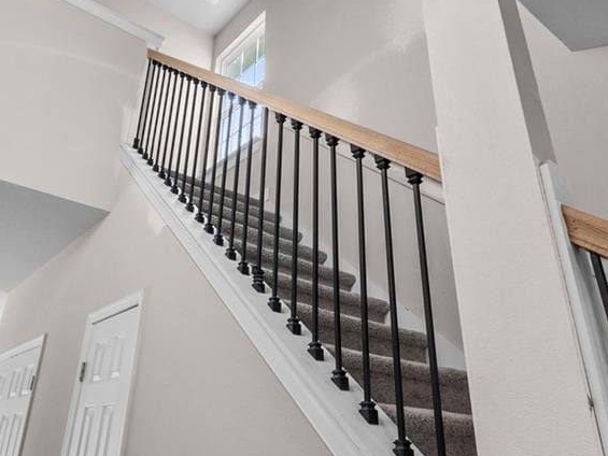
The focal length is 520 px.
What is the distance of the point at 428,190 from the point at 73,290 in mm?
2312

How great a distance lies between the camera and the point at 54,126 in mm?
3090

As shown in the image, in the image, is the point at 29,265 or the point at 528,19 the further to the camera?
the point at 29,265

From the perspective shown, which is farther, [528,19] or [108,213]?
[108,213]

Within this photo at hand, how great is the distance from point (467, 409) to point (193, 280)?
1.18m

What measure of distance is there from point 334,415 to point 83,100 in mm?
2774

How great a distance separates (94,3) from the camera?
3.42 metres

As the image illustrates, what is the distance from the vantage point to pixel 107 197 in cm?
319

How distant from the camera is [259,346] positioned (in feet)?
5.42

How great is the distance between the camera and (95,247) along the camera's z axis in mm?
3215

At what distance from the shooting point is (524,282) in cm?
110

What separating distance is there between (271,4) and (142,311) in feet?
13.2

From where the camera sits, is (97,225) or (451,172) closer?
(451,172)

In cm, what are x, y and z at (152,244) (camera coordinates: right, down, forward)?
(-77, 8, 257)

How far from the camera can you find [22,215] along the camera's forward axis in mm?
3224

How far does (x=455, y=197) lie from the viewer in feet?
4.19

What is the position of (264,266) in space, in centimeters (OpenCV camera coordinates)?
(-20, 18, 249)

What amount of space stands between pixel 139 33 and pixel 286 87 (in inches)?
57.5

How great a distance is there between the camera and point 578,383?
977 millimetres

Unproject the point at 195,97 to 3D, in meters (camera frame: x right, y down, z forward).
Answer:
(-0.60, -0.71, 2.76)

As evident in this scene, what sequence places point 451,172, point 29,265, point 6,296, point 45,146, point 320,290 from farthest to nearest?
1. point 6,296
2. point 29,265
3. point 45,146
4. point 320,290
5. point 451,172

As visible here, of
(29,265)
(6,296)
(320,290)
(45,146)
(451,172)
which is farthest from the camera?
(6,296)

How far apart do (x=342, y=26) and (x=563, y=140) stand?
7.56ft
